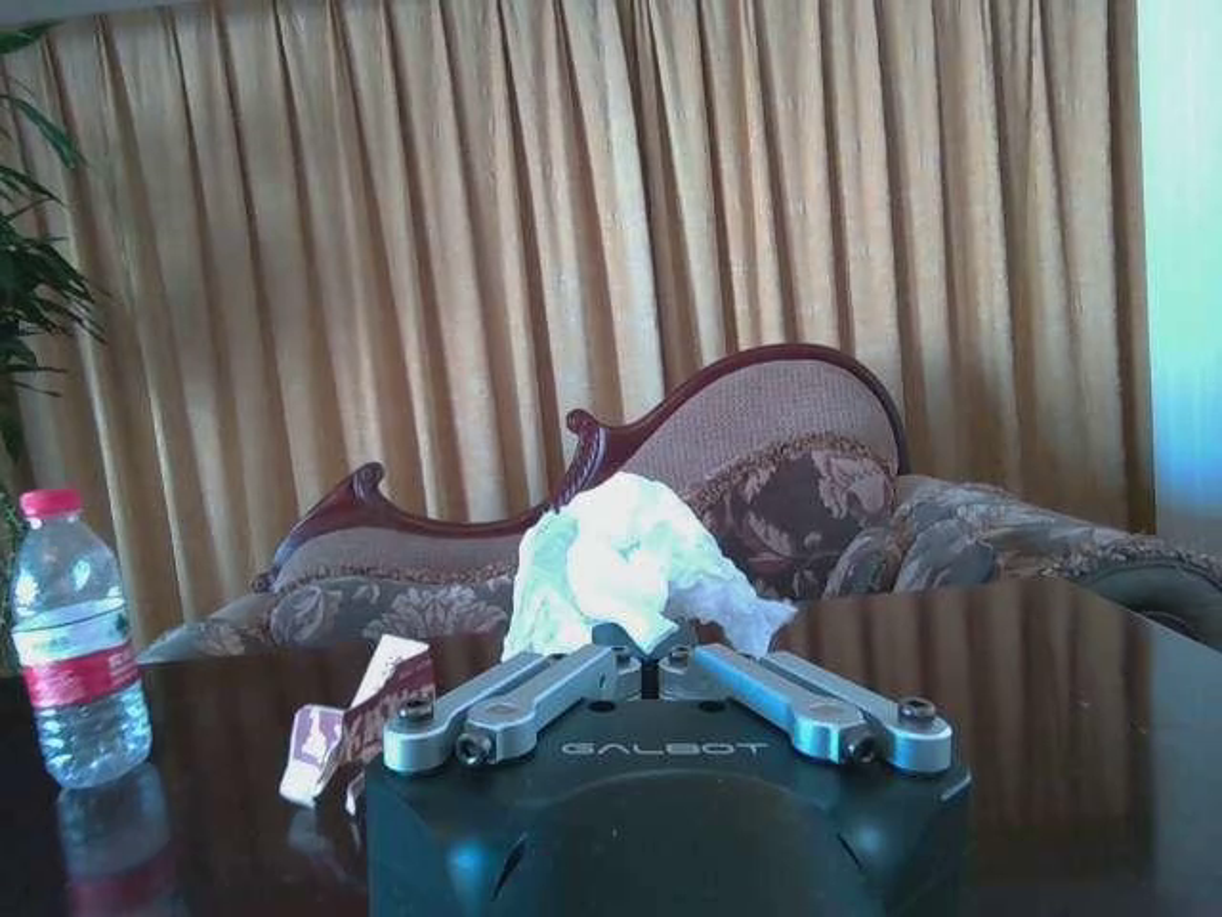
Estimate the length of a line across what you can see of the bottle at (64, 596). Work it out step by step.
True span ≈ 20.2 cm
Edge pixels: (43, 491), (101, 781)
Span in the image = sqrt((101 - 43)^2 + (781 - 491)^2) = 296 px
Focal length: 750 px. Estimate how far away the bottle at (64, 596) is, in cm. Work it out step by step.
Distance from the camera = focal length * true span / span in the image = 750 * 20.2 / 296 = 51.2 cm
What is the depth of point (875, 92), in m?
2.306
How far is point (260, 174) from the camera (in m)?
2.359
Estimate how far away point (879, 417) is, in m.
1.835
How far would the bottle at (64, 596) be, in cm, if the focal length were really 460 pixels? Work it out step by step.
Distance from the camera = focal length * true span / span in the image = 460 * 20.2 / 296 = 31.4 cm
